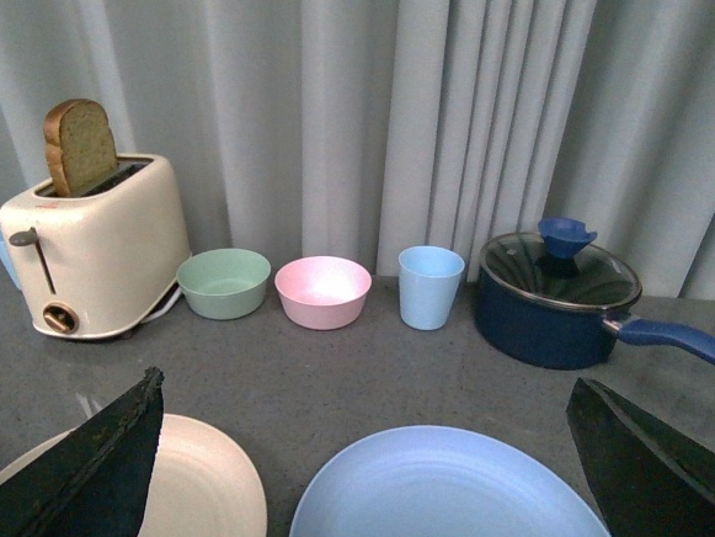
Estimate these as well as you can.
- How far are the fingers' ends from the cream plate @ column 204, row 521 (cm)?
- 31.5 centimetres
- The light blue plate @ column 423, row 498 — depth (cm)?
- 38.5 centimetres
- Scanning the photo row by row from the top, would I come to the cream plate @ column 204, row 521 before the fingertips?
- no
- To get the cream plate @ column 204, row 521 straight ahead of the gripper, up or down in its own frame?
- down
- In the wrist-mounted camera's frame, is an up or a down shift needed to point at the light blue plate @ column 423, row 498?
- down
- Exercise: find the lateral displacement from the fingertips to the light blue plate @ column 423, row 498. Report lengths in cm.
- right: 7.2 centimetres
